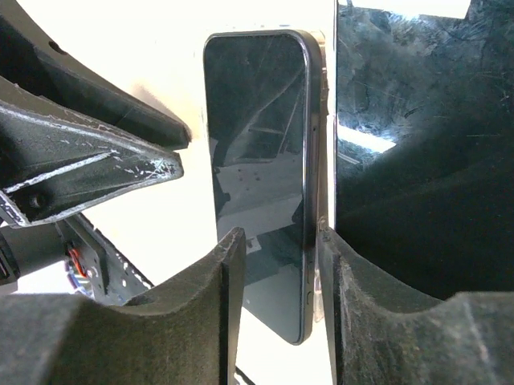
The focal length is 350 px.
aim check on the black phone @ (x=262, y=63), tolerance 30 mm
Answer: nope
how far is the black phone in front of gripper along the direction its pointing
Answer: ~46 mm
